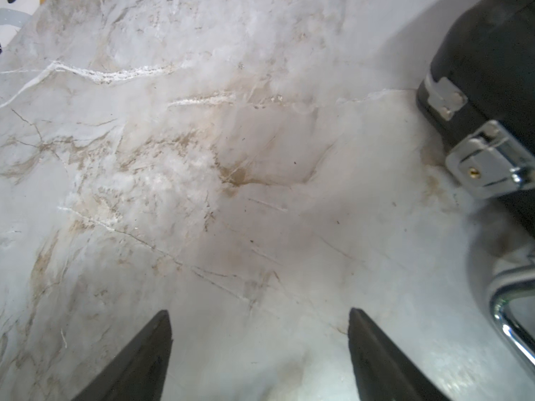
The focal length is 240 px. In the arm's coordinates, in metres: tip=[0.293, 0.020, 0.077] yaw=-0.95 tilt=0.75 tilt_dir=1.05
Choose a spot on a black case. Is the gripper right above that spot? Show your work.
Black case: pixel (533, 68)
Going straight down, the gripper lands at: (298, 292)
Offset right in the image ≈ 0.095 m
Offset up in the image ≈ 0.082 m
Image right, in the arm's axes = (cos(yaw), sin(yaw)) = (cos(-0.95), sin(-0.95)) = (0.582, -0.813)
Image up, in the arm's axes = (-sin(yaw), cos(yaw)) = (0.813, 0.582)
Move = offset right × image right + offset up × image up = 0.095 × (0.582, -0.813) + 0.082 × (0.813, 0.582) = (0.122, -0.030) m
Goal = tip + move = (0.293, 0.020) + (0.122, -0.030) = (0.415, -0.010) m
Length of the move = √(0.122² + (-0.030)²) = 0.126 m
Lined up (within 0.02 m)? 0.126 ≥ 0.02, so no
